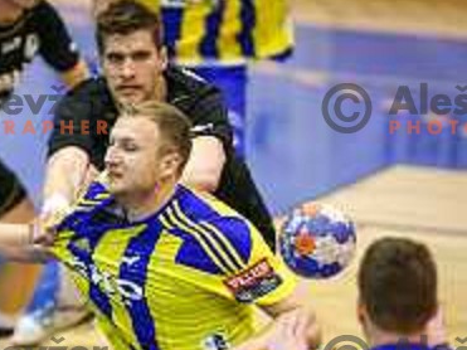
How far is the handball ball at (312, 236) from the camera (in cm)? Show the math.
Edges: (277, 242), (357, 241)
Real size ≈ 25.0 cm
Size in pixels = √((357 − 277)² + (242 − 241)²) = 80 px
Focal length ≈ 4330 px
Distance = focal length × real size ÷ size in pixels = 4330 × 25.0 ÷ 80 = 1353.1 cm
